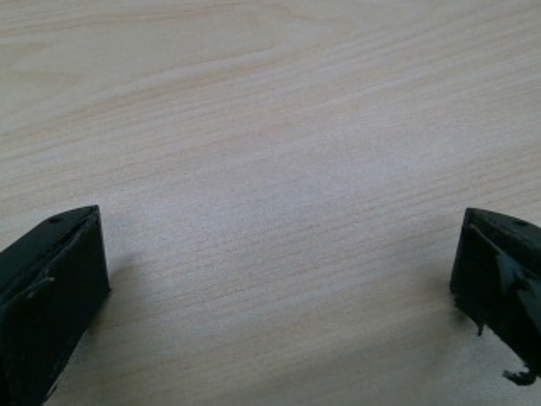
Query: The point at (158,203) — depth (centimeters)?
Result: 10.8 cm
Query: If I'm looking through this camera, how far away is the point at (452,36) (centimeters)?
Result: 14.5 cm
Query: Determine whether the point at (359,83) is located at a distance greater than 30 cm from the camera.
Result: No
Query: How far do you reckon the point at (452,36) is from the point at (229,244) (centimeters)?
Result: 11.9 cm
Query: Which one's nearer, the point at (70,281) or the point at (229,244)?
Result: The point at (70,281)
